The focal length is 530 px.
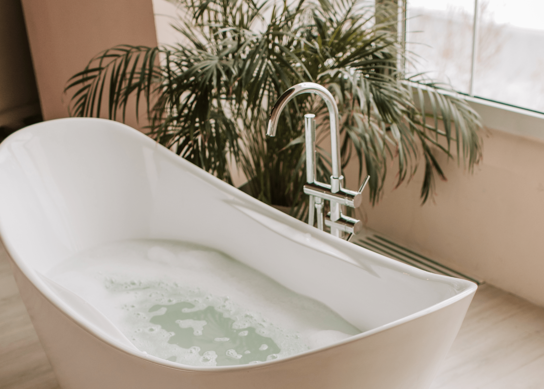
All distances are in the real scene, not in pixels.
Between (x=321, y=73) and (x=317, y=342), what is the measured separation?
1.00m

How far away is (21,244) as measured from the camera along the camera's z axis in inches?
71.7

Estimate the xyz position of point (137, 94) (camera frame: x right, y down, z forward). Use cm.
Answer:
(-49, -36, 192)

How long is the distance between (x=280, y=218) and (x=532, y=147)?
3.41 ft

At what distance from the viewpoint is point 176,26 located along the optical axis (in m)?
2.69

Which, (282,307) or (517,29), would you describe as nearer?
(282,307)

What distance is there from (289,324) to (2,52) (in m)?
2.41

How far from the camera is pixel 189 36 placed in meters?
2.06

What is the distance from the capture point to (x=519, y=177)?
2078 millimetres

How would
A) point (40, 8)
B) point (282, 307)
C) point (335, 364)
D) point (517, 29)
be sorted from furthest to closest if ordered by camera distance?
point (40, 8) > point (517, 29) > point (282, 307) > point (335, 364)

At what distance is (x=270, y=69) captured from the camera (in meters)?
1.83

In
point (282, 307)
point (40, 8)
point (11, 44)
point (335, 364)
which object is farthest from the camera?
point (11, 44)

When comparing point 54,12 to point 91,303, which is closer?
point 91,303

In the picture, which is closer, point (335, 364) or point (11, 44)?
point (335, 364)

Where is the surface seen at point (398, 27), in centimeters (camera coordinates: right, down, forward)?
(60, -78, 248)

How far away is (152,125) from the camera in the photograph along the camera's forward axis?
210 cm

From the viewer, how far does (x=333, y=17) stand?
2.69 m

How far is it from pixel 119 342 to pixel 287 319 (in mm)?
665

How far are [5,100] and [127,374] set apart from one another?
256 centimetres

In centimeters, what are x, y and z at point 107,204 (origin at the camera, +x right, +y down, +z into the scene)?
(-70, 4, 222)

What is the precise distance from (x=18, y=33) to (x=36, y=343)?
1.90 meters

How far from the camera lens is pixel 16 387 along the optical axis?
1732 mm

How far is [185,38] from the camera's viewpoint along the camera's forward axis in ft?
9.00
